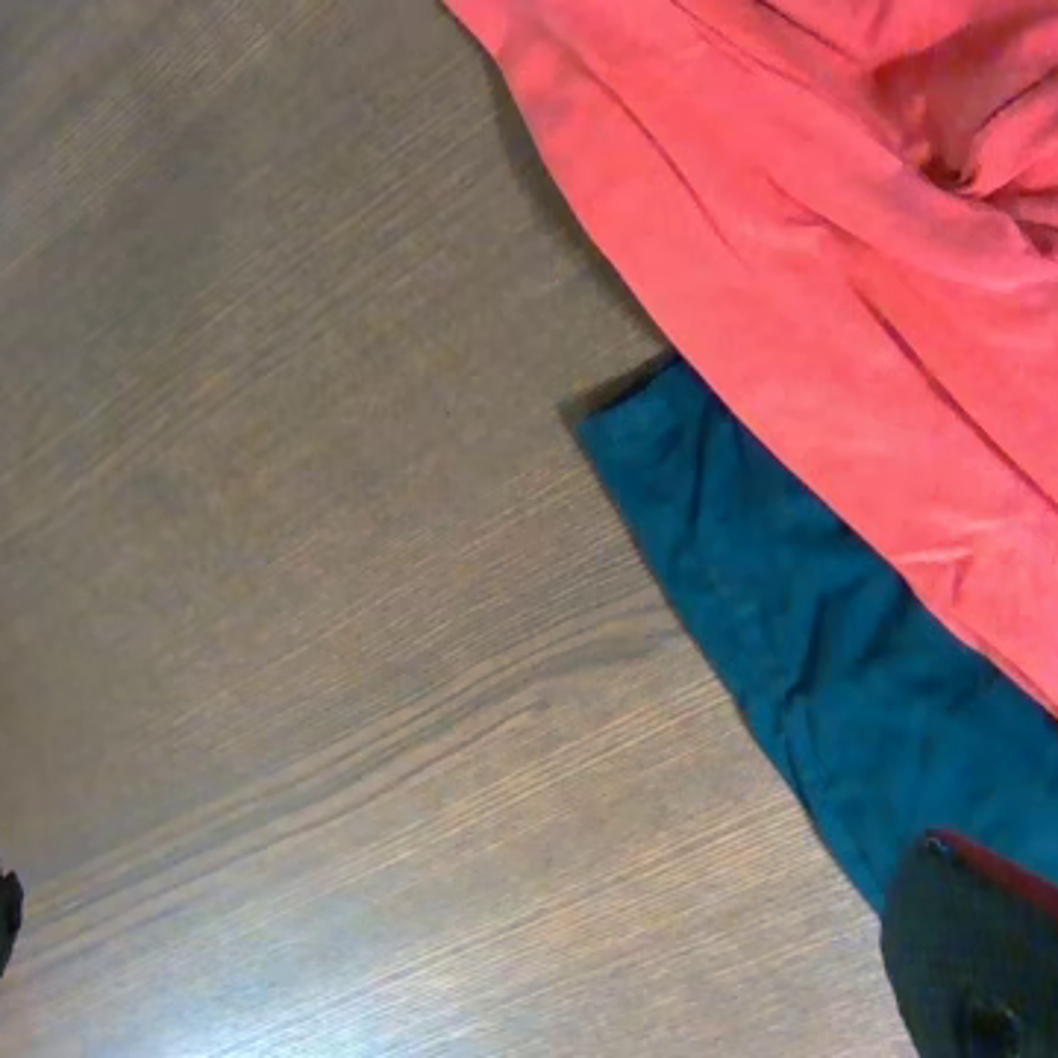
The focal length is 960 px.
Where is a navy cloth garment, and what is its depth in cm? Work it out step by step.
Location: (909, 745)
Endpoints: (850, 881), (1023, 697)
Size in the image = √((1023 − 850)² + (881 − 697)²) = 253 px
Real size ≈ 8.9 cm
Depth = focal length × real size ÷ size in the image = 960 × 8.9 ÷ 253 = 33.8 cm
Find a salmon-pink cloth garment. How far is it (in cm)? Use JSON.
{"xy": [988, 221], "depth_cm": 27.4}
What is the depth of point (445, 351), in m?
0.363
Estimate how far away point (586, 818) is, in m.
0.367
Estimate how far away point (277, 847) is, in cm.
40.4
